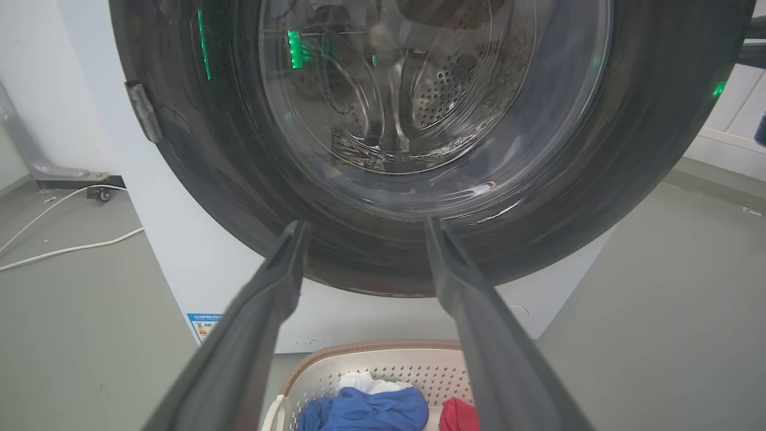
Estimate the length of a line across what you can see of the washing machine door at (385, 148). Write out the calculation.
Real size ≈ 47.8 cm
Edges: (158, 148), (686, 148)
Size in the image = 686 - 158 = 528 px
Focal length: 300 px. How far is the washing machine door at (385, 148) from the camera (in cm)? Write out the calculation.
Distance from the camera = focal length × real size / size in the image = 300 × 47.8 / 528 = 27.2 cm
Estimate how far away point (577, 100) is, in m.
0.286
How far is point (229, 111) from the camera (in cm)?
25.2
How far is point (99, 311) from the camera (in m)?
0.574
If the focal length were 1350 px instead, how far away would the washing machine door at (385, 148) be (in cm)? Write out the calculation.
Distance from the camera = focal length × real size / size in the image = 1350 × 47.8 / 528 = 122.2 cm
